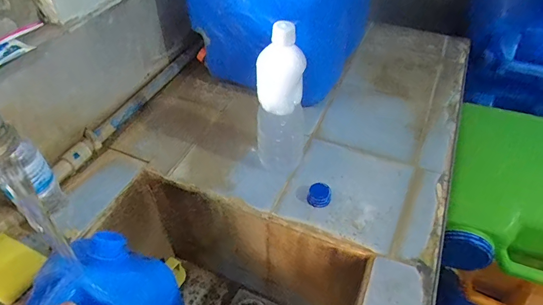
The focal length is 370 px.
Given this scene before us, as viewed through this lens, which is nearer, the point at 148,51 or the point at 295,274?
the point at 295,274

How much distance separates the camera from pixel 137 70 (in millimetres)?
783

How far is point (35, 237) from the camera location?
0.579 metres

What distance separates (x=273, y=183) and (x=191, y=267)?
31.0 cm

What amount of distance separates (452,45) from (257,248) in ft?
2.400

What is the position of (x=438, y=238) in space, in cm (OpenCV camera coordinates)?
(25.5, 13.2, 56.8)

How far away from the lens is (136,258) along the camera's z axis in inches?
17.15

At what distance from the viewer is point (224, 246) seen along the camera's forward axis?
74.8 centimetres

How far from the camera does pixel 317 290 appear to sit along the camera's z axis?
2.248ft

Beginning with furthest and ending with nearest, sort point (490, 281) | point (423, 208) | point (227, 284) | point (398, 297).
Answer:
point (490, 281)
point (227, 284)
point (423, 208)
point (398, 297)

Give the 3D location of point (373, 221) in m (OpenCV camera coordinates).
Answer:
(0.165, 0.111, 0.599)

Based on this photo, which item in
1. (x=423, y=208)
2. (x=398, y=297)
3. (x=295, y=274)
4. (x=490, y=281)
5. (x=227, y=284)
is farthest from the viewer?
(x=490, y=281)

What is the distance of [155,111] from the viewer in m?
0.796

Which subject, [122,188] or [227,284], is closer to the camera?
[122,188]

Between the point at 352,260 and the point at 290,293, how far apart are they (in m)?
0.210

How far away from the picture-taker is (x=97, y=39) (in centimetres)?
67.7

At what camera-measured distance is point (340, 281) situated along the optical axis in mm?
632

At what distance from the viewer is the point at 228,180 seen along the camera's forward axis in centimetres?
65.7

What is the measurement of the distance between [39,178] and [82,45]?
261mm

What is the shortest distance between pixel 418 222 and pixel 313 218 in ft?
0.544

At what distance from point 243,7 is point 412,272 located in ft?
1.719

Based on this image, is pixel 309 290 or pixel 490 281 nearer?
pixel 309 290

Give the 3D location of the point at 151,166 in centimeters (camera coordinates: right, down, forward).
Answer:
(-22.0, 2.6, 68.0)
